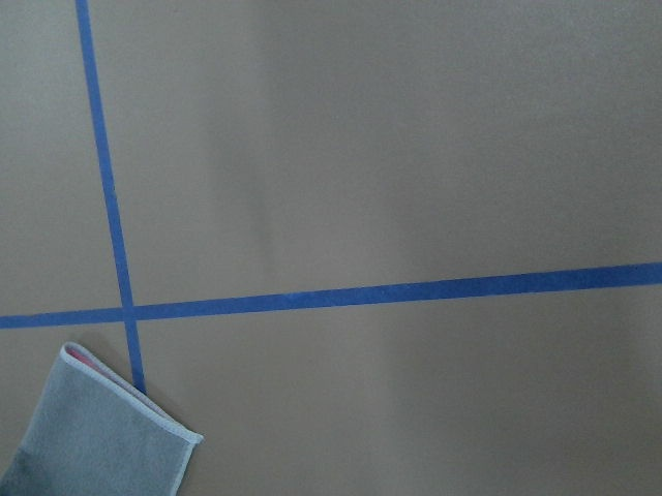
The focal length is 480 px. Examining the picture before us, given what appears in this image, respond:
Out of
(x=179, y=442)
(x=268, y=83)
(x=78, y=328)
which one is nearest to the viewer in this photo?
(x=268, y=83)

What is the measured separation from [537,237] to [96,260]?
0.945 ft

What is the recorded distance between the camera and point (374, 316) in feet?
0.886

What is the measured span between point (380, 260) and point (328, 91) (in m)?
0.101

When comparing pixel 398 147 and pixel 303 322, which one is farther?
pixel 303 322

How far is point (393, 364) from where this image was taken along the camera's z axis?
0.269 m

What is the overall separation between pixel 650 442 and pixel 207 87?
0.309 m

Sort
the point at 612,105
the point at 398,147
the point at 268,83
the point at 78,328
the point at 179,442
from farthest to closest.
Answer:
the point at 78,328, the point at 179,442, the point at 268,83, the point at 398,147, the point at 612,105

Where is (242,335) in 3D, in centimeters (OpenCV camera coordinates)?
(-5.6, 5.6, 30.1)

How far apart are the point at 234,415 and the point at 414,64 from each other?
0.779 ft

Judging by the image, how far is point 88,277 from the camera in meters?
0.343

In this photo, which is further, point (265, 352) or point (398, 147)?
point (265, 352)

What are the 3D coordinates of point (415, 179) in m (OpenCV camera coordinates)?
(0.045, -0.036, 0.257)

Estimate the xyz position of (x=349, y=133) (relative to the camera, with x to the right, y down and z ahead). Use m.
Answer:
(0.010, -0.063, 0.268)

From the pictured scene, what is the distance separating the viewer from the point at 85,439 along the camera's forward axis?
350mm

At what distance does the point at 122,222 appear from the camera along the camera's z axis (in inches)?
12.92

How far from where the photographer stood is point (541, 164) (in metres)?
0.234

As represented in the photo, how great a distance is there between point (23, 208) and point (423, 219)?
30.3 cm

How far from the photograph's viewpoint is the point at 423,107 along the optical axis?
253 mm

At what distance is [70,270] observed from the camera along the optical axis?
348 mm

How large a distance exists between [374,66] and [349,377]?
176mm

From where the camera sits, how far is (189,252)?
0.311m

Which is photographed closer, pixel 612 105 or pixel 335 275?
pixel 612 105
